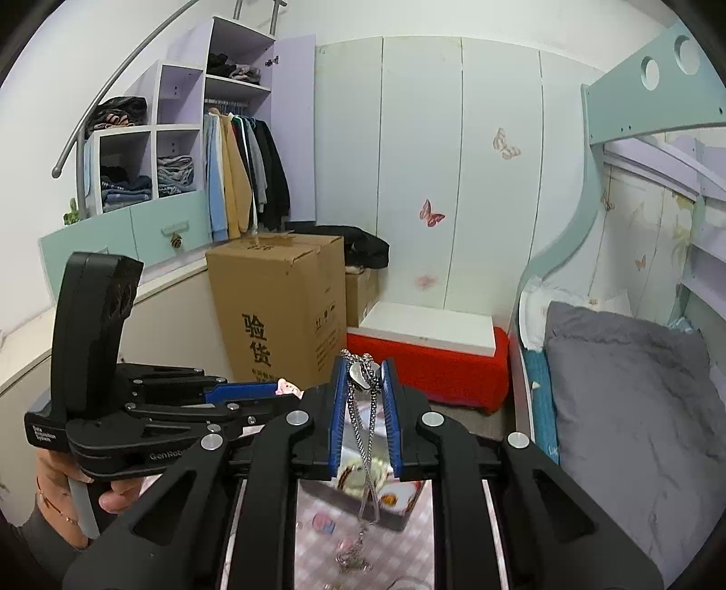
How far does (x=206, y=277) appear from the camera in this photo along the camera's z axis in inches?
38.27

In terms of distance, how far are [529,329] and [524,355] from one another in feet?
0.424

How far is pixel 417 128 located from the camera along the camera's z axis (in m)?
1.128

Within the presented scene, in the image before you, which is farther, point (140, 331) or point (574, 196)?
point (574, 196)

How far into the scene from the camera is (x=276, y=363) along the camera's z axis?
99.7 centimetres

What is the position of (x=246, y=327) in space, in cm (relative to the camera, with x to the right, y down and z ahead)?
(-43.3, 11.8, 98.4)

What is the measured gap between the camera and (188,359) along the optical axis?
3.061ft

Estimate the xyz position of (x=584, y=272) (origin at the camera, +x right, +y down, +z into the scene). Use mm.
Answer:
(1107, -113, 1073)

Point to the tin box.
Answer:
(399, 508)

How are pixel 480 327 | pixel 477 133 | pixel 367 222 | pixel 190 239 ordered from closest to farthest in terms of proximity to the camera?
pixel 190 239 < pixel 477 133 < pixel 480 327 < pixel 367 222

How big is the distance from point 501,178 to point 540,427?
1030 mm

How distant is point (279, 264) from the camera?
0.799 metres

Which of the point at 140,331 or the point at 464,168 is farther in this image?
the point at 464,168

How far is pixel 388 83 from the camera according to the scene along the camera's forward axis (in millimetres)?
1070

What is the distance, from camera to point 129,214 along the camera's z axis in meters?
0.684

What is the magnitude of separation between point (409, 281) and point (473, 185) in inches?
23.09

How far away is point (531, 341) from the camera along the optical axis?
1.025m

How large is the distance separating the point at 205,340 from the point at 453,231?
1207 mm

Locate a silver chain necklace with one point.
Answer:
(365, 409)
